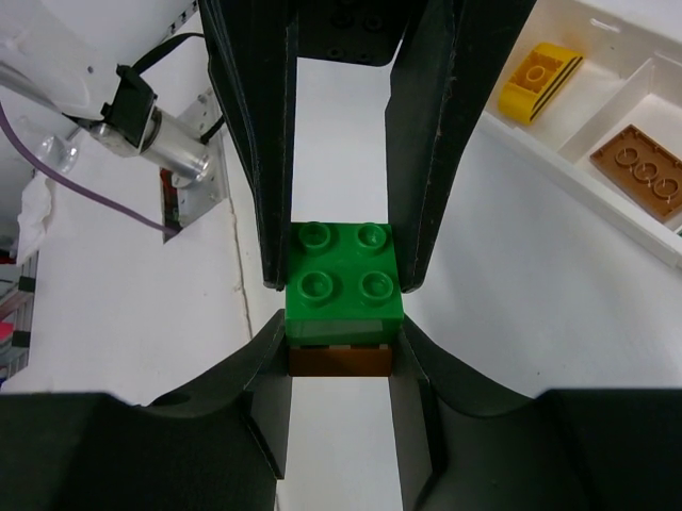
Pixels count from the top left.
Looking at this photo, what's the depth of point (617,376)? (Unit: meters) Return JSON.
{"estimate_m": 0.259}
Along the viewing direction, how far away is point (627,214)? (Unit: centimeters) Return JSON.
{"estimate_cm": 23.2}
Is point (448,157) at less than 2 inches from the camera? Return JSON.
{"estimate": false}
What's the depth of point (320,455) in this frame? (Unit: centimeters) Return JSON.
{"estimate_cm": 35.8}
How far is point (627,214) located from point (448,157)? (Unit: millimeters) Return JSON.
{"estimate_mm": 187}
